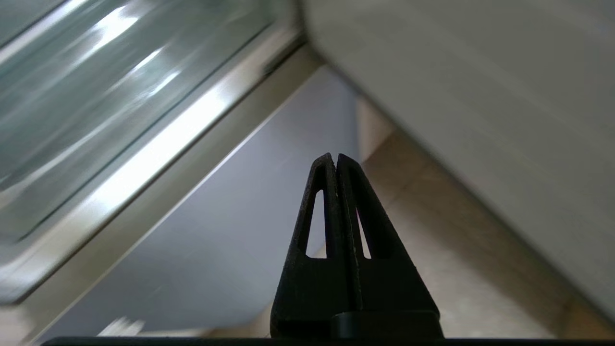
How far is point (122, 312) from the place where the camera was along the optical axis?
1.611 feet

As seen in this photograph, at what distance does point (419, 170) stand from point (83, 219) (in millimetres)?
1052

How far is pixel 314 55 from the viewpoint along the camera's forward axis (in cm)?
50.1

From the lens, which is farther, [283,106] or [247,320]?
[247,320]

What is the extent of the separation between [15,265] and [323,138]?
1.627ft

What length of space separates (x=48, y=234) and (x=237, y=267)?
14.17 inches

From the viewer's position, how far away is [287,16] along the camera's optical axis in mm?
460

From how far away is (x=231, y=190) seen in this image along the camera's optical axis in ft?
1.65

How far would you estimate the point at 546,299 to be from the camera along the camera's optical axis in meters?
0.95

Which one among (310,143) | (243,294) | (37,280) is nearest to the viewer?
(37,280)

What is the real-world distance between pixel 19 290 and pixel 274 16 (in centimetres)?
51.6

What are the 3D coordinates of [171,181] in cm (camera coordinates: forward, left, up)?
(45.8, 20.1, -1.2)

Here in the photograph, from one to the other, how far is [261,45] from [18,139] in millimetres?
312

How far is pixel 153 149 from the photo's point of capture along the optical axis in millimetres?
439

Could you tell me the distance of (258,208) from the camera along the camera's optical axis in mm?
595

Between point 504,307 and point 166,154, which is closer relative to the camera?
point 166,154

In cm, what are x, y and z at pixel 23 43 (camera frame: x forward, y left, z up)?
(27.5, 25.0, 11.5)

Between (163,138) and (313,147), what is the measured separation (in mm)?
272

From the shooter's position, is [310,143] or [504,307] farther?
[504,307]

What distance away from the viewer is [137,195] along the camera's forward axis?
0.46 metres

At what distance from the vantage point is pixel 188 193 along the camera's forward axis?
444 mm

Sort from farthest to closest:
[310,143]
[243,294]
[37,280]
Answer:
[243,294] > [310,143] > [37,280]

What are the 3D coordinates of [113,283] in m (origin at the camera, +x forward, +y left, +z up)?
(0.443, 0.277, -0.156)
